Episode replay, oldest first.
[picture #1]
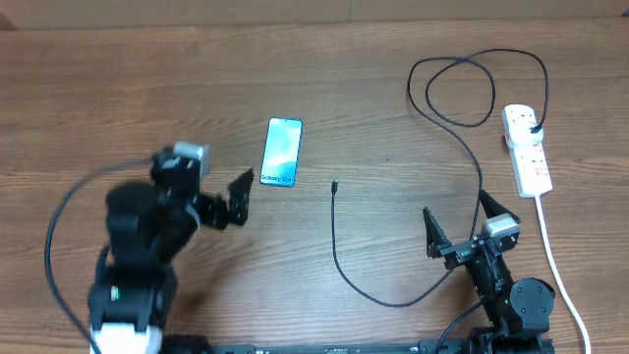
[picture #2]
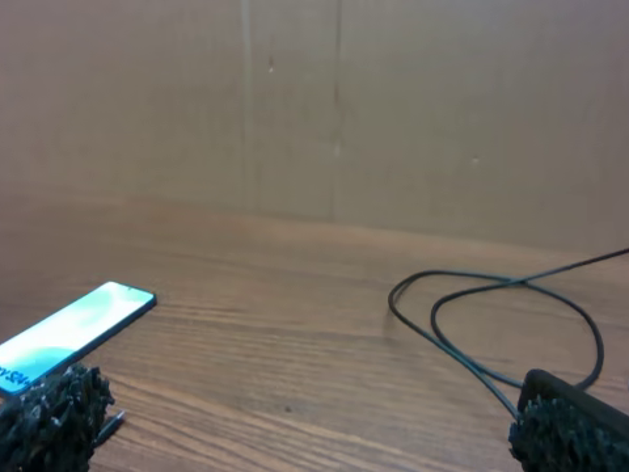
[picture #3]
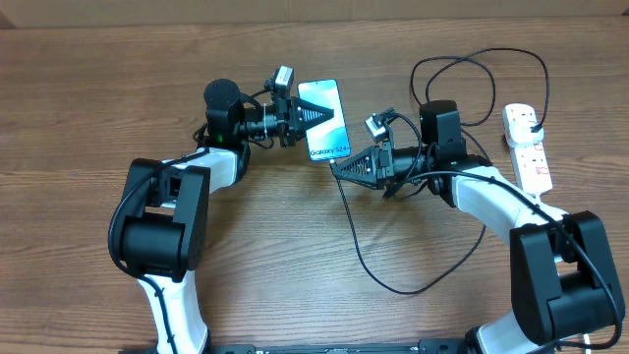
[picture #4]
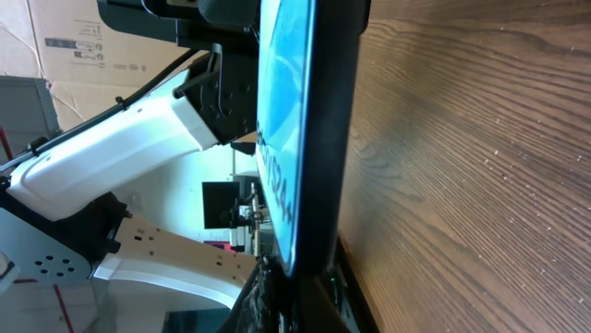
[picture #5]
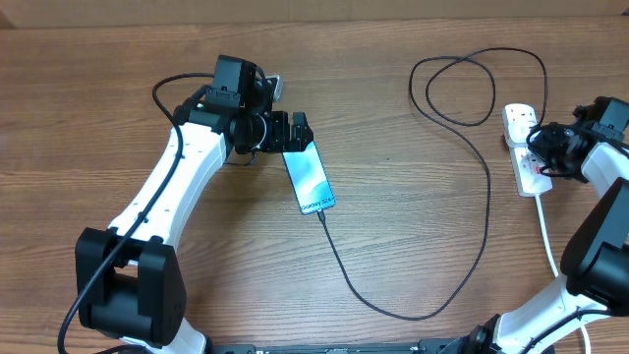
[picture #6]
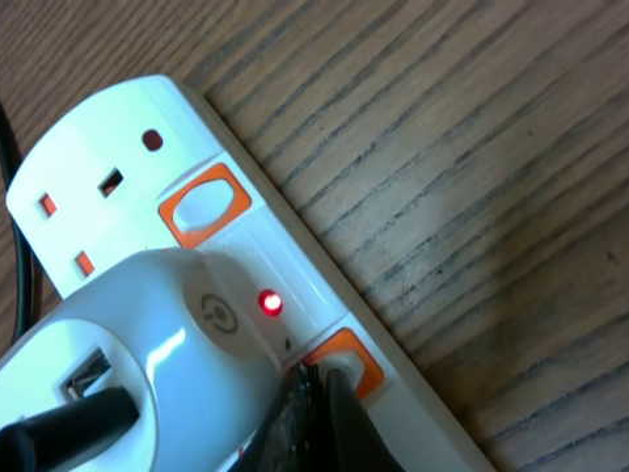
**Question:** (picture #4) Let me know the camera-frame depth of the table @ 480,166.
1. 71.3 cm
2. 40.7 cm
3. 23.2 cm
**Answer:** 3

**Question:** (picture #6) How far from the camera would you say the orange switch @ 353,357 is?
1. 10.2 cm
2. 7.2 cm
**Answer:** 1

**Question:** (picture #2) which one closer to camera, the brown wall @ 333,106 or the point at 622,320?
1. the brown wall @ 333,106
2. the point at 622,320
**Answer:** 2

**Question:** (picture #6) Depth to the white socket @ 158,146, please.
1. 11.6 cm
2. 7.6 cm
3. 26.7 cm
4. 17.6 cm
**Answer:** 1

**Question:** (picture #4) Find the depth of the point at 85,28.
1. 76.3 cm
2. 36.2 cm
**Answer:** 1

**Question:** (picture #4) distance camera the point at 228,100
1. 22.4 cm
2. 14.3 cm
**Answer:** 1

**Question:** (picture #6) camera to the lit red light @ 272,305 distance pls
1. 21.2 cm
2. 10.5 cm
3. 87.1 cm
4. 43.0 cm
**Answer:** 2

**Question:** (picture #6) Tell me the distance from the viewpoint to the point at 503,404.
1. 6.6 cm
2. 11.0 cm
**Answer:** 2

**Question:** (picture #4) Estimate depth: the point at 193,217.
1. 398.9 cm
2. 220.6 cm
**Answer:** 1

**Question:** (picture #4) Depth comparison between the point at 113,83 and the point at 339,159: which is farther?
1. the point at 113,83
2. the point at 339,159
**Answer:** 1

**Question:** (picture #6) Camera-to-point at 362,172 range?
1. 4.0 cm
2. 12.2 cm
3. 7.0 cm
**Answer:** 2

